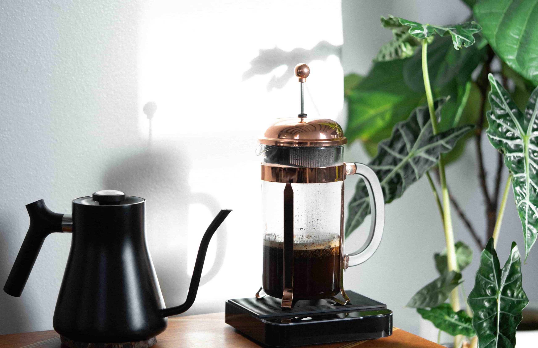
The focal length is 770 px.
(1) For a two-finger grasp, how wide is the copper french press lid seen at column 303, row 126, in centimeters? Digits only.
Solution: 9.8
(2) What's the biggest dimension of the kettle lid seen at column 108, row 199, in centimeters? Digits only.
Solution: 8.2
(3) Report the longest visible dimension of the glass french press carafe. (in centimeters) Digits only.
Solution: 29.3
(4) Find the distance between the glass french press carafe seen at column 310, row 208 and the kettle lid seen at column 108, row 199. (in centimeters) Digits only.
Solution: 25.2
